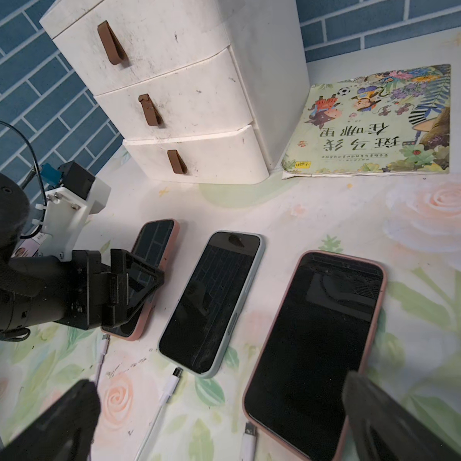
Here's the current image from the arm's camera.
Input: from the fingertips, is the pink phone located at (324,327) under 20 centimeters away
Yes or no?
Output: Yes
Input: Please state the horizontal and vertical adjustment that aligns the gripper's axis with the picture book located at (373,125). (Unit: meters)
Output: Right: 0.198 meters / up: 0.061 meters
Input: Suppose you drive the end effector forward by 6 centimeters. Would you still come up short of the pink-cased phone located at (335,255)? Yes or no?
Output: Yes
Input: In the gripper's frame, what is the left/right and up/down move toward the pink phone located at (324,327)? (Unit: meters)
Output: Right: 0.090 meters / down: 0.068 meters
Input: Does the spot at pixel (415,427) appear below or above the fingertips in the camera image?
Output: Below
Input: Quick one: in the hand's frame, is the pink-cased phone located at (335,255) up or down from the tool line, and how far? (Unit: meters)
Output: Down: 0.034 meters
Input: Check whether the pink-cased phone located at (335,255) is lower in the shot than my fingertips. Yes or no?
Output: No
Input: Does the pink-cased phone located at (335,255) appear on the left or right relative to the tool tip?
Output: Right
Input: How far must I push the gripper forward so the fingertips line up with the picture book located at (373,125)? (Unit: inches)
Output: 11.4 inches
